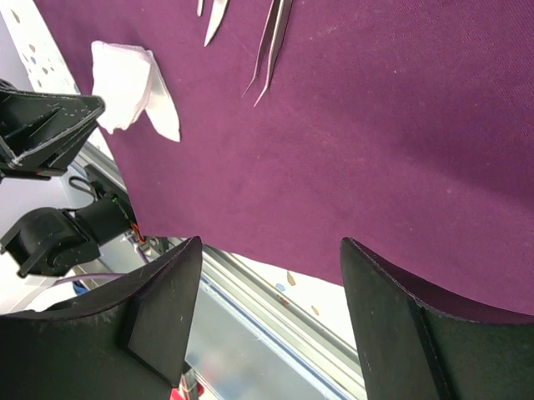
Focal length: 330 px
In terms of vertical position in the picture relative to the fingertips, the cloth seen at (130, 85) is further up.
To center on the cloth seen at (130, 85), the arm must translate left.
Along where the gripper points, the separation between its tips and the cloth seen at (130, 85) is 165mm.
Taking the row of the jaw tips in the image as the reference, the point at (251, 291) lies below it.
